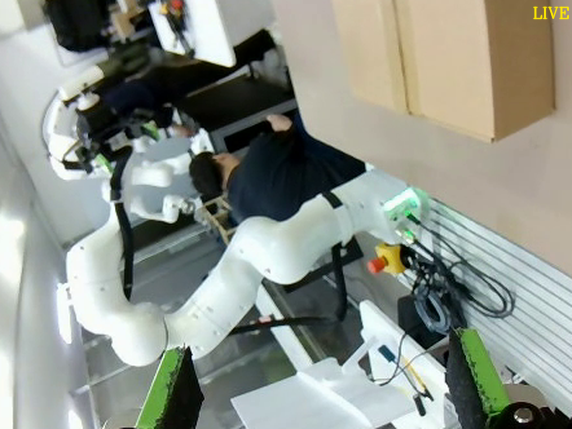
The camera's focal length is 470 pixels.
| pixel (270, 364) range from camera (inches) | 153.5 |
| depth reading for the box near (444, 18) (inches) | 15.5 |
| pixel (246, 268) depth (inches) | 38.0 |
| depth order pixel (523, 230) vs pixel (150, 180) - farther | pixel (150, 180) |
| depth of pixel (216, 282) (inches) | 37.6 |
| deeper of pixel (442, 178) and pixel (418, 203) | pixel (418, 203) |
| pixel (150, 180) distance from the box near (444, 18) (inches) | 98.8 |
